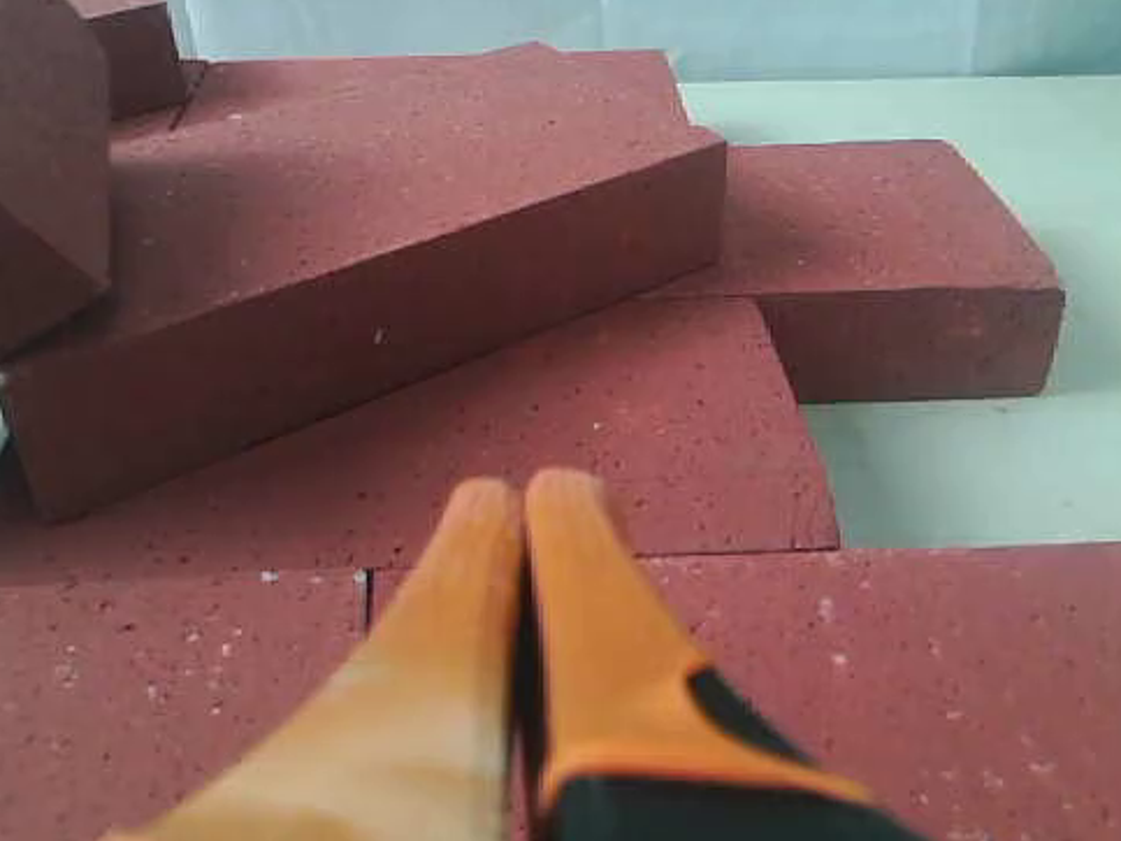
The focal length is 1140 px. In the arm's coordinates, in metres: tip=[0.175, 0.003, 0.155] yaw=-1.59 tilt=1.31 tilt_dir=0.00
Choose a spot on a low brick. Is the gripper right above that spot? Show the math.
Low brick: pixel (887, 272)
Spot straight below the gripper: below the image
Error right in the image ≈ 0.122 m
Error up in the image ≈ 0.251 m
Image right, in the arm's axes = (cos(yaw), sin(yaw)) = (cos(-1.59), sin(-1.59)) = (-0.019, -1.000)
Image up, in the arm's axes = (-sin(yaw), cos(yaw)) = (1.000, -0.019)
Move = error right * image right + error up * image up = 0.122 * (-0.019, -1.000) + 0.251 * (1.000, -0.019) = (0.249, -0.127) m
New position = tip + move = (0.175, 0.003) + (0.249, -0.127) = (0.424, -0.124) m
Length of the move = sqrt(0.249^2 + (-0.127)^2) = 0.280 m
Lined up (within 0.02 m)? 0.280 >= 0.02, so no
